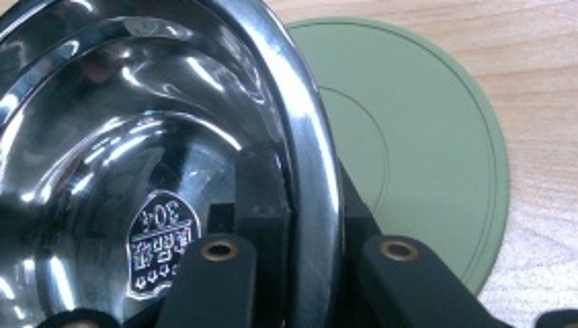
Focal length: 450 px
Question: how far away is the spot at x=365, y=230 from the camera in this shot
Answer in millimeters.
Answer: 85 mm.

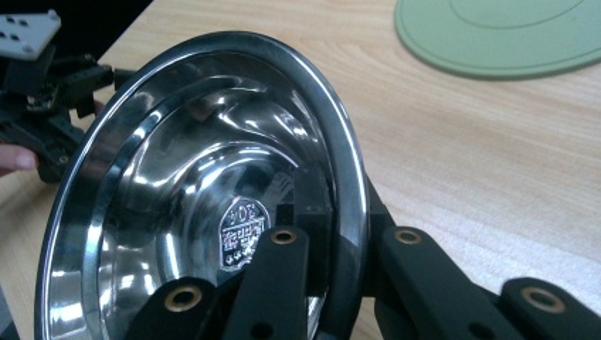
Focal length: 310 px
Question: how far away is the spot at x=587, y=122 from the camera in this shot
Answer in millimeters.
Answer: 156 mm.

